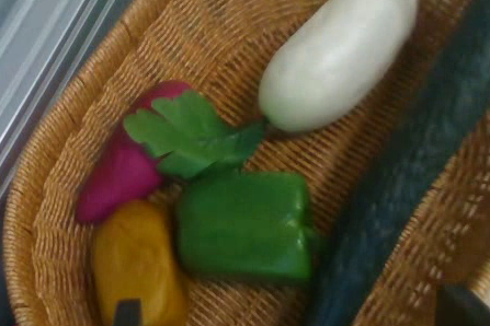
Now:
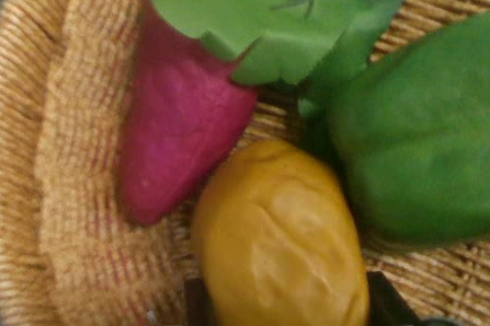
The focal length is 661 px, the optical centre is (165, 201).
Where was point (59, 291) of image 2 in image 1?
[35, 248]
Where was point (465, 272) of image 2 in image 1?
[252, 303]
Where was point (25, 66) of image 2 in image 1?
[56, 132]
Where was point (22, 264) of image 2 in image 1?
[21, 226]
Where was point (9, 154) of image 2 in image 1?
[33, 172]
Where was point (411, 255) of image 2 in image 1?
[227, 288]
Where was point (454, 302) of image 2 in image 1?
[241, 319]
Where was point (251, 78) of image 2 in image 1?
[163, 169]
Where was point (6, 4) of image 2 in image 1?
[56, 100]
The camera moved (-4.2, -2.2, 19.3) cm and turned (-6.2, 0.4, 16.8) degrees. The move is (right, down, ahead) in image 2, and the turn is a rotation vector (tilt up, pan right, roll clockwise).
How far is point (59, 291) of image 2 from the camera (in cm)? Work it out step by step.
In image 1: (35, 248)
Lens distortion: small
With the camera's turn undone = (35, 248) rotated by (6.2, -0.4, -16.8) degrees = (40, 214)
Parallax in y = 214 - 291 = -77 px
Pixels from centre = 214 - 201 = 13 px
Depth = (focal length * move down - pixels from centre * move ahead) / parallax = (661 * (-2.2) - 13 * 19.3) / (-77) = (-1454.2 - 250.9) / (-77) = -1705.1 / (-77) = 22.1 cm
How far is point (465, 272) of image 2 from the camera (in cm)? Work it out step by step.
In image 1: (252, 303)
Lens distortion: small
With the camera's turn undone = (252, 303) rotated by (6.2, -0.4, -16.8) degrees = (262, 203)
Parallax in x = 262 - 465 = -203 px
Pixels from centre = 262 - 165 = 97 px
Depth = (focal length * move right - pixels from centre * move ahead) / parallax = (661 * (-4.2) - 97 * 19.3) / (-203) = (-2776.2 - 1872.1) / (-203) = -4648.3 / (-203) = 22.9 cm
